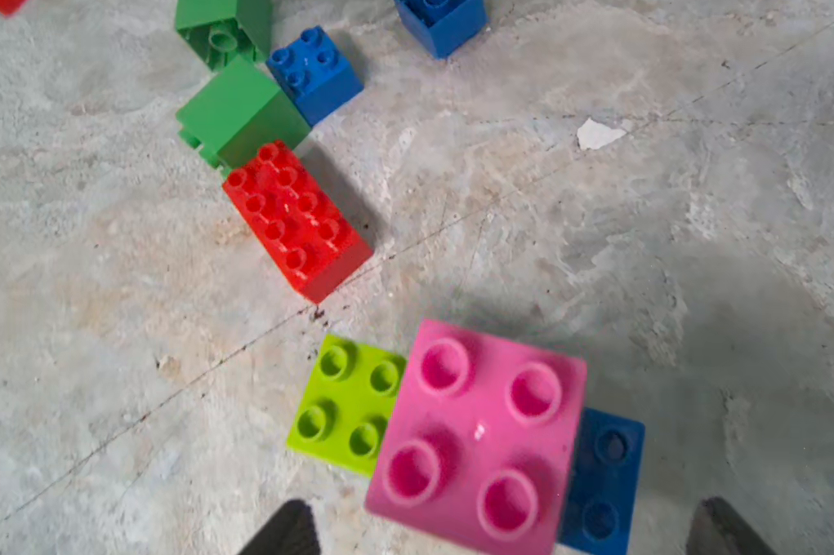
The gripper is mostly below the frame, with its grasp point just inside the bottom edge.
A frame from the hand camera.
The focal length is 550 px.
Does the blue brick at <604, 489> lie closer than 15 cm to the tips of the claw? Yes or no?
yes
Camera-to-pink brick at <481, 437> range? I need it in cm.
10.6 cm
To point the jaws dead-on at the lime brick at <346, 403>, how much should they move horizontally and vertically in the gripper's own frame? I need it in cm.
4.3 cm left; 3.0 cm down
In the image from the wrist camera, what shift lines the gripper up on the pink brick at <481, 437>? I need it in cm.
0.2 cm left; 0.5 cm up
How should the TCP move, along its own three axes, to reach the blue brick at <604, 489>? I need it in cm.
3.0 cm right; 4.2 cm down; 4.2 cm forward
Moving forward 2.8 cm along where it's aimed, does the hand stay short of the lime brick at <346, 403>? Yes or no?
yes
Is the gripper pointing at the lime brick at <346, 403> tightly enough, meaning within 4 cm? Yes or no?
no
